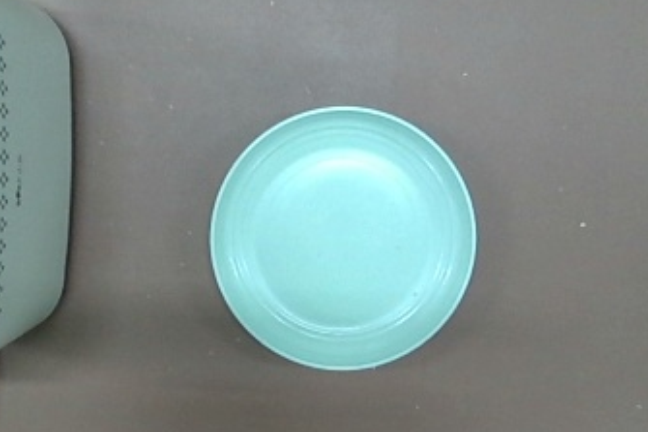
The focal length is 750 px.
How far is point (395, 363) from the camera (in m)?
0.597
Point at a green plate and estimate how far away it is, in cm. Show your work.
Position in the image: (345, 217)
Endpoints: (211, 238), (474, 238)
Size in the image = 474 - 211 = 263 px
Real size ≈ 19.8 cm
Distance from the camera = focal length · real size / size in the image = 750 · 19.8 / 263 = 56.5 cm
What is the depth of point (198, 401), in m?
0.602
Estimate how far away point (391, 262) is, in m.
0.581
